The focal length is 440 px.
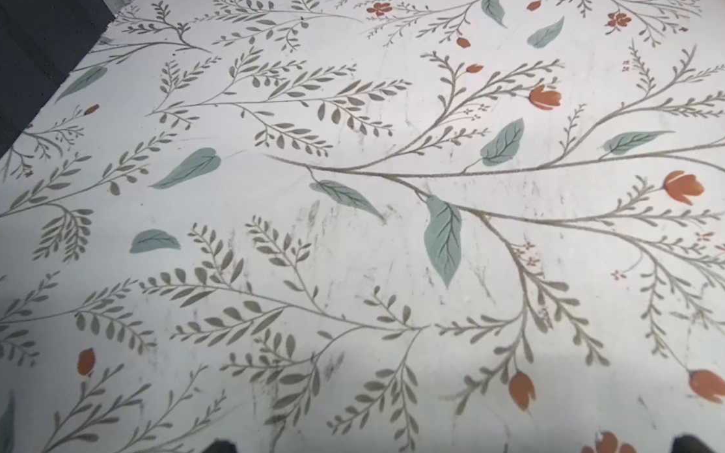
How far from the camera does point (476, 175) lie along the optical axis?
0.595 ft

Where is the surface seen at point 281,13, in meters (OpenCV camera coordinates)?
(-0.048, -0.128, 0.292)

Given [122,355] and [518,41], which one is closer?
[122,355]

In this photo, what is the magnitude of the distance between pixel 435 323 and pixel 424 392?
22 millimetres

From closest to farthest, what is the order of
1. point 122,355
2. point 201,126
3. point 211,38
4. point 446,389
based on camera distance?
point 446,389, point 122,355, point 201,126, point 211,38

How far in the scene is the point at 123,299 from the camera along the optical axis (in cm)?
19.4

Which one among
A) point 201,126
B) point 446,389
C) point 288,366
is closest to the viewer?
point 446,389

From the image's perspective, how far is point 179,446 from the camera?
0.507 ft

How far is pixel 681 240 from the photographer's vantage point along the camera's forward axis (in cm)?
14.0

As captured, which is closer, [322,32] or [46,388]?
[46,388]

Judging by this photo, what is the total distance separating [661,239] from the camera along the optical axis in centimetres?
14.3

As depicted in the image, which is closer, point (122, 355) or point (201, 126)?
point (122, 355)

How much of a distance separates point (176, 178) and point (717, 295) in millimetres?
229

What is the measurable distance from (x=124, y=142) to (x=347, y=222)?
0.137 meters

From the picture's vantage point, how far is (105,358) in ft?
0.595

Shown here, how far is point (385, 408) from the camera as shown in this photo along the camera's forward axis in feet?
0.464

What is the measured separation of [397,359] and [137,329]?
0.329 feet

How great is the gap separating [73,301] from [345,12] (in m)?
0.199

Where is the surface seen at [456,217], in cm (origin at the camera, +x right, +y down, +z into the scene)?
(3.9, -0.3, 17.3)

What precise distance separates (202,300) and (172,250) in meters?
0.030

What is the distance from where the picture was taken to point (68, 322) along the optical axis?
195 mm

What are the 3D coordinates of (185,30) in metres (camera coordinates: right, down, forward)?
(-0.108, -0.118, 0.305)

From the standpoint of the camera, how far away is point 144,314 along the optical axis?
0.187m
